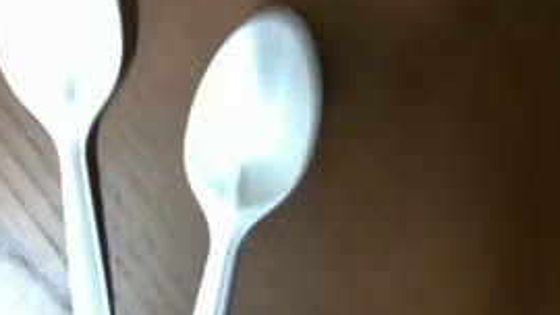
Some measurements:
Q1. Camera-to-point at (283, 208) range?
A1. 0.216 m.

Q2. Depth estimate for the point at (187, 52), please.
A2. 0.209 m.

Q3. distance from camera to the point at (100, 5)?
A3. 0.196 m.

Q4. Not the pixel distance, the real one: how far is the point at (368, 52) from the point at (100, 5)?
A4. 0.081 m.

